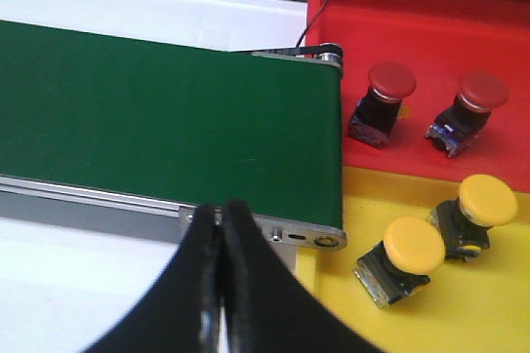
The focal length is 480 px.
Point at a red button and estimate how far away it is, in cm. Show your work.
Pixel: (391, 79)
Edges: (371, 69), (413, 90)
Size in pixels = sqrt((413 - 371)^2 + (90 - 69)^2) = 47 px
Real size ≈ 3.6 cm
Distance from the camera = focal length * real size / size in pixels = 480 * 3.6 / 47 = 36.8 cm
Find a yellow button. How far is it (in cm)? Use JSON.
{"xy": [413, 243], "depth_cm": 30.1}
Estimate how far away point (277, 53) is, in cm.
42.3
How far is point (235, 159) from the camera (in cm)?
34.6
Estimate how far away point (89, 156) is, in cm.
34.5
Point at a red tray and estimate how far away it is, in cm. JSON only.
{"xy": [446, 30], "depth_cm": 53.7}
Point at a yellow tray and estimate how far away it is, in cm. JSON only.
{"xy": [474, 308], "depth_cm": 34.9}
